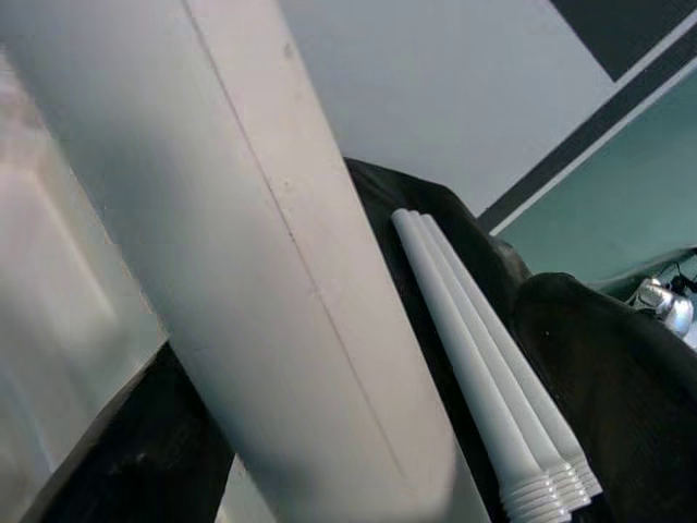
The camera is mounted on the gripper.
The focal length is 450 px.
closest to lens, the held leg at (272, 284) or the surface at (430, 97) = The held leg at (272, 284)
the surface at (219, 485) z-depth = 7.3 cm
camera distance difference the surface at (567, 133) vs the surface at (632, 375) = 72.6 cm
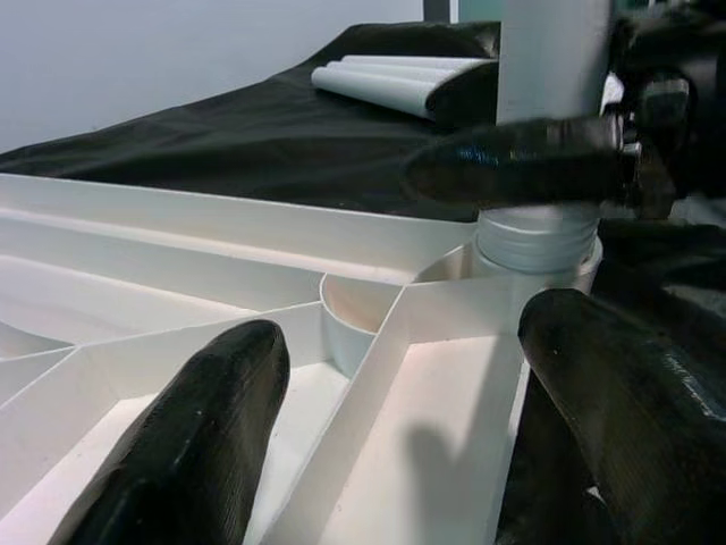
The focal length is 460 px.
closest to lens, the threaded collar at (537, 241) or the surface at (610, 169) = The surface at (610, 169)
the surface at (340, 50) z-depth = 70.6 cm
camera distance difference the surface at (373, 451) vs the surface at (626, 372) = 9.5 cm
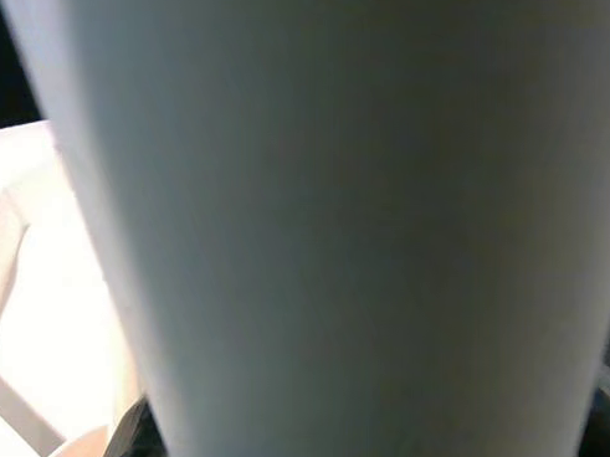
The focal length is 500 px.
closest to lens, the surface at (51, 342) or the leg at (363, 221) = The leg at (363, 221)
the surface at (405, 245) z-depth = 4.3 cm
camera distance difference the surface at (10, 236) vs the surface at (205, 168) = 27.5 cm
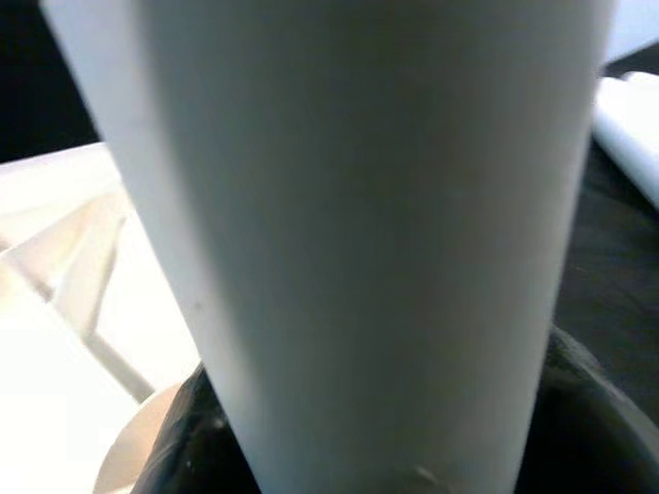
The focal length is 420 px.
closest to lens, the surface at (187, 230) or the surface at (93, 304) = The surface at (187, 230)
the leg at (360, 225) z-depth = 4.4 cm
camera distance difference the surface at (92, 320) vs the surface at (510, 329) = 19.0 cm
